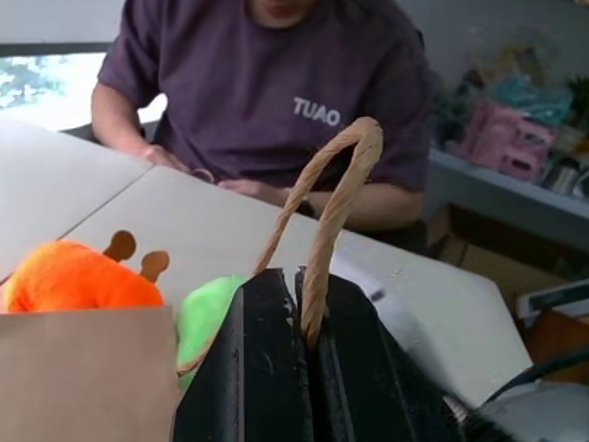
**what is distance of the surface at column 419, row 145 to the camera**
952 mm

**What distance is the surface at column 197, row 295 from the camera at?**
339 mm

**Guess how far the surface at column 129, row 19 is from the lens.**
954 mm

